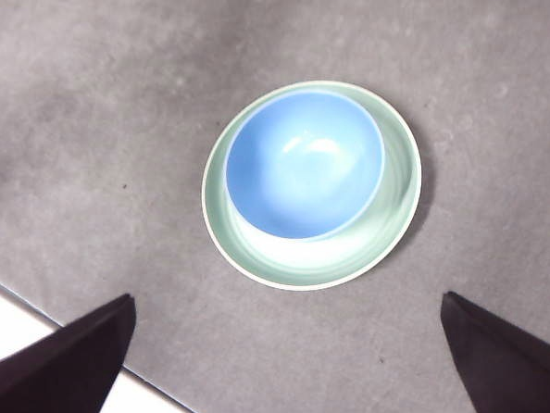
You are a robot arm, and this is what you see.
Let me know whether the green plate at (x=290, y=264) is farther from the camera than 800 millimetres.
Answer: no
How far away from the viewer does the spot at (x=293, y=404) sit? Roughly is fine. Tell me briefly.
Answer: Its depth is about 340 millimetres.
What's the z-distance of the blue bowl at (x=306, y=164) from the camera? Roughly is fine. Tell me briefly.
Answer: I'd estimate 405 millimetres.
